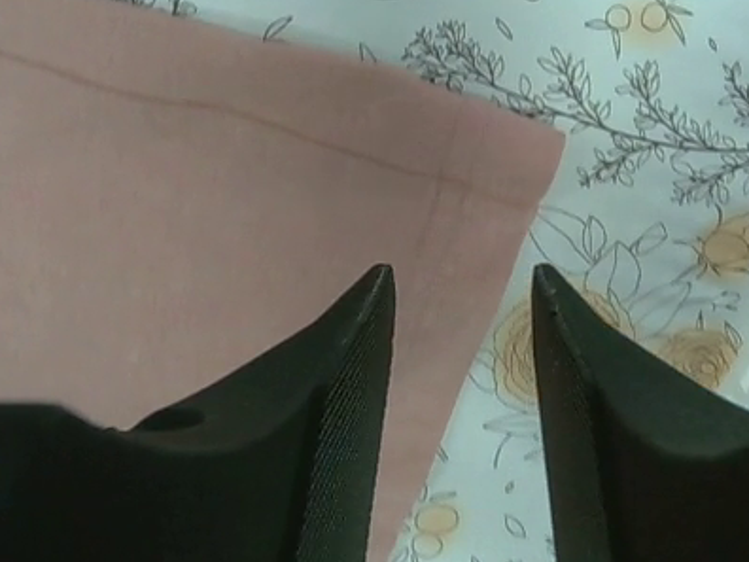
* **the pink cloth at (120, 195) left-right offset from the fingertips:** left: 8.3 cm
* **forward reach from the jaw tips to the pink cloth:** 3.1 cm
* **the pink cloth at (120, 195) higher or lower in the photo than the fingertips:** higher
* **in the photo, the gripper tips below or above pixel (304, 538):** above
